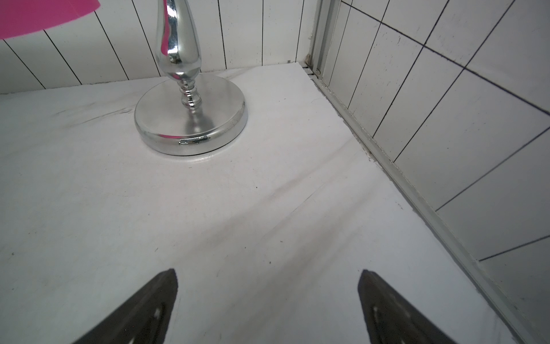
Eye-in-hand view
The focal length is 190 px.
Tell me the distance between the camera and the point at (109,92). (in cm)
31.7 centimetres
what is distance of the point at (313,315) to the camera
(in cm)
14.1 centimetres
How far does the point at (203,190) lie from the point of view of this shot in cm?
20.6 centimetres
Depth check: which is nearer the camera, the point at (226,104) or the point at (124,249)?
the point at (124,249)
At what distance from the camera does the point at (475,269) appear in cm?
20.5 centimetres
